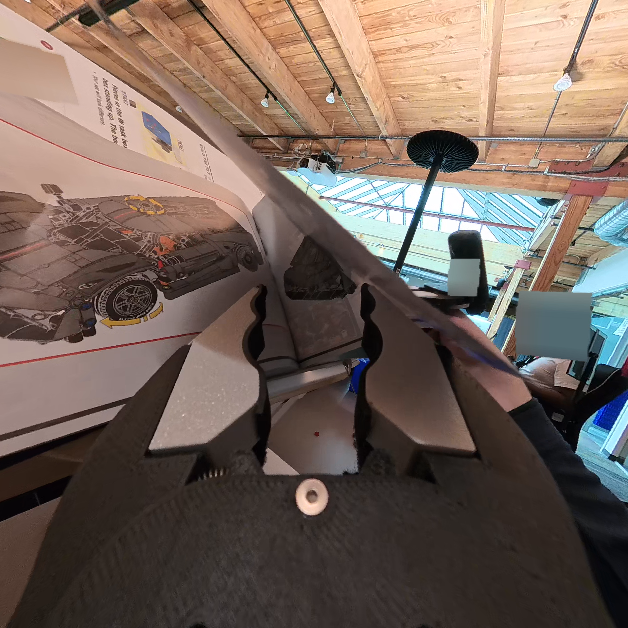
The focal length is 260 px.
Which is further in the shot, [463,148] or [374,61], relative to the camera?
[374,61]

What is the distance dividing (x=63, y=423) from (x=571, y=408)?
2.285 metres

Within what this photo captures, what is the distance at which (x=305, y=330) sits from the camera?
0.805 feet

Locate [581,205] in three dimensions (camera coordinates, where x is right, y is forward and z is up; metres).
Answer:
(3.292, 3.244, 1.339)

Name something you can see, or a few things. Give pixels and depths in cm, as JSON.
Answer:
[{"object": "lego instruction booklet", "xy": [118, 271], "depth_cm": 14.6}]

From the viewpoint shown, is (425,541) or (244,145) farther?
(244,145)

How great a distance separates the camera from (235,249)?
8.68 inches

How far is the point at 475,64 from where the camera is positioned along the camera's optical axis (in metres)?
2.670

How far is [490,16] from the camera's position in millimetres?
1969

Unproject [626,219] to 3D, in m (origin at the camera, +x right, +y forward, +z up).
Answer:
(3.479, 2.930, 1.046)

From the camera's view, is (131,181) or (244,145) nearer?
(244,145)

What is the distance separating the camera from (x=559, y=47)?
7.495ft

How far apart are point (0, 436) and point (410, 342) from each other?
147mm

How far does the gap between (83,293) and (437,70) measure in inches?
160.55

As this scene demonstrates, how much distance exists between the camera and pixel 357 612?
3.7cm

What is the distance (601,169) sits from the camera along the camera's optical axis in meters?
3.090

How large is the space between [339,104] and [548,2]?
98.49 inches

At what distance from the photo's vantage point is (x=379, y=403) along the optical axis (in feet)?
0.234
